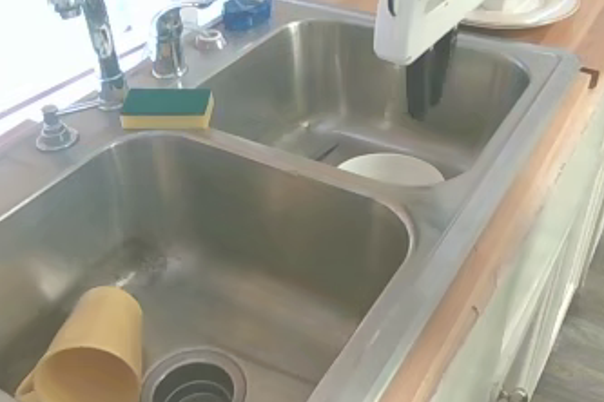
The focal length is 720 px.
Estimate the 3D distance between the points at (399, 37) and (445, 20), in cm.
8.1
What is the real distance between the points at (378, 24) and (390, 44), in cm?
2.1
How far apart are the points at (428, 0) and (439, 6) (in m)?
0.023
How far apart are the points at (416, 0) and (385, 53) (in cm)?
5.6
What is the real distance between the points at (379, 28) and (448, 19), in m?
0.094
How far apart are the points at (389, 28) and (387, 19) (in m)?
0.008
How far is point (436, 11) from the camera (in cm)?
66.3
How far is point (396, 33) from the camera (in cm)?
63.2
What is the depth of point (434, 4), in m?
0.658
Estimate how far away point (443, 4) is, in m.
0.673
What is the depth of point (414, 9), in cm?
62.1
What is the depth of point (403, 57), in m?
0.641
